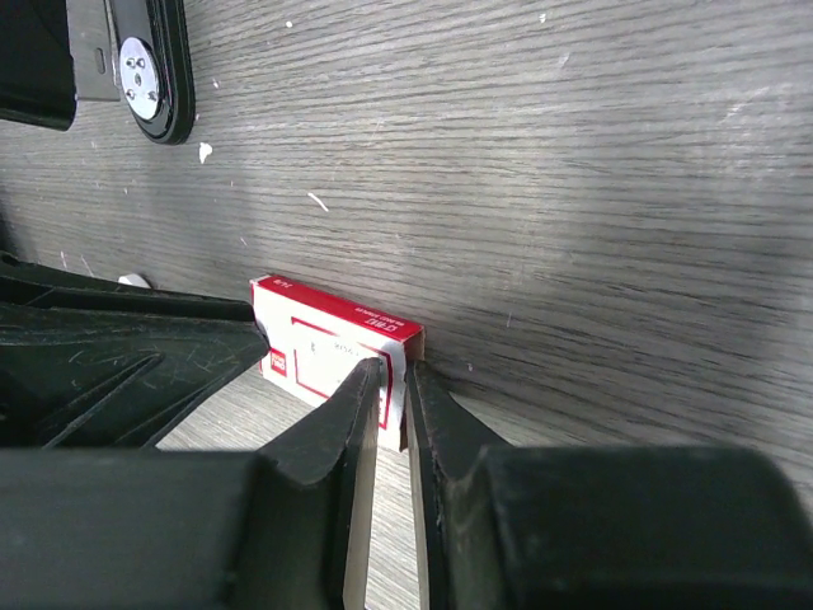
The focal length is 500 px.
The distance from the fingertips to the red-and-white box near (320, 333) is 2.8 centimetres.
The depth at the chipped black mounting strip near (156, 22) is 17.3 centimetres.
Seen from the wrist camera, the chipped black mounting strip near (156, 22) is offset from the fingertips by 8.3 centimetres to the left.
